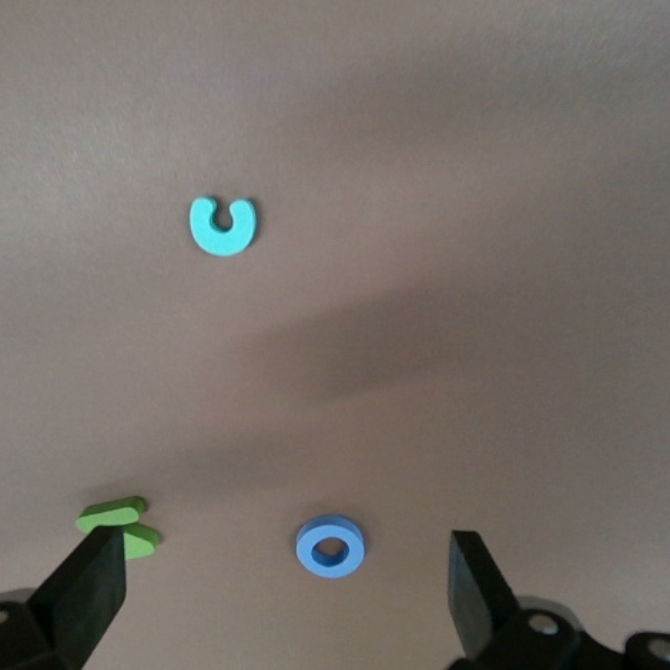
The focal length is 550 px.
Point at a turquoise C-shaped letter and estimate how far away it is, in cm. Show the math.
Location: (218, 241)
Opposite edges: (190, 226), (255, 226)
Size in the image = 255 − 190 = 65 px
True size ≈ 2.5 cm
Depth = focal length × true size ÷ size in the image = 550 × 2.5 ÷ 65 = 21.2 cm
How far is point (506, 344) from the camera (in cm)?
23.7
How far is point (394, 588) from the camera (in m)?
0.285
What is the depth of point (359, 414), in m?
0.249
